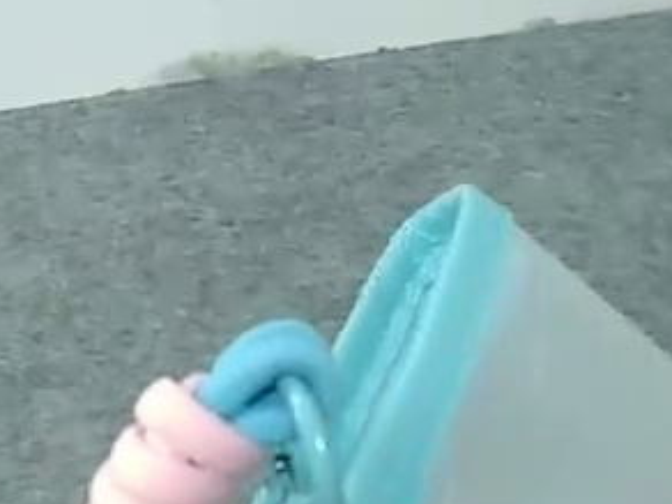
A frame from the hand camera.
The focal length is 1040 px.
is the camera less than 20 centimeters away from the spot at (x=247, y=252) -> nope
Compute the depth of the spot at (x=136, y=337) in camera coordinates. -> 34.9 centimeters
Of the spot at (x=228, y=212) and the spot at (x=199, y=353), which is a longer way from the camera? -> the spot at (x=228, y=212)
